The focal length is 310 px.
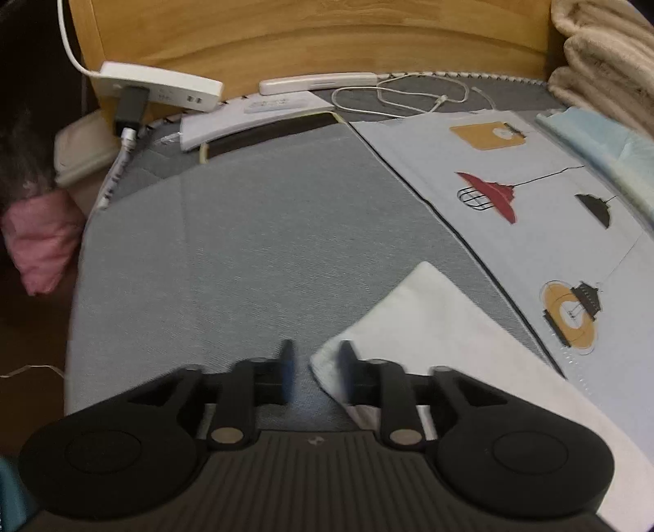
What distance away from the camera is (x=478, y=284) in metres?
0.196

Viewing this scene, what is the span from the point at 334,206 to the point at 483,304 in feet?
0.470

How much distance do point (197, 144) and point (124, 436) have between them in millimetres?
371

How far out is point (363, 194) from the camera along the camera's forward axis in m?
0.260

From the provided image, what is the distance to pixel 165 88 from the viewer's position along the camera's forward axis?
0.334m

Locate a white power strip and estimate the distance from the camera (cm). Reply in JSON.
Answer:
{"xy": [163, 86], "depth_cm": 32.8}

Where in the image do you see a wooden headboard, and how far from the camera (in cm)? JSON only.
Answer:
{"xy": [327, 37], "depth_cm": 38.3}

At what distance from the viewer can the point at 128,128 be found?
31.5 centimetres

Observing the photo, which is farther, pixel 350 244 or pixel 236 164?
pixel 236 164

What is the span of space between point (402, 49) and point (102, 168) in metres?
0.640

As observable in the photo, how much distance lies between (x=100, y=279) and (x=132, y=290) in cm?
4.7

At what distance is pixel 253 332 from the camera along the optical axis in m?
0.187

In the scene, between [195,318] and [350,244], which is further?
[350,244]

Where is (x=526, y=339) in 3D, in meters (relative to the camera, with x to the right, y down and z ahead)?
(0.140, 0.043, 0.166)

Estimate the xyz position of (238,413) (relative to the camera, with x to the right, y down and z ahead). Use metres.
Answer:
(-0.020, 0.035, 0.070)

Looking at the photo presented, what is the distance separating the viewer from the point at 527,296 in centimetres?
18.6

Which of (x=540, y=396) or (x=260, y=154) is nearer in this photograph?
(x=540, y=396)

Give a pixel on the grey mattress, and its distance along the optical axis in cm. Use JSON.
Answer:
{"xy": [253, 245], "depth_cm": 23.3}

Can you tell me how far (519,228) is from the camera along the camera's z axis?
0.226 metres

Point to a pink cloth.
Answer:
(41, 241)

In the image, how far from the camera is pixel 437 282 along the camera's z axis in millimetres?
199
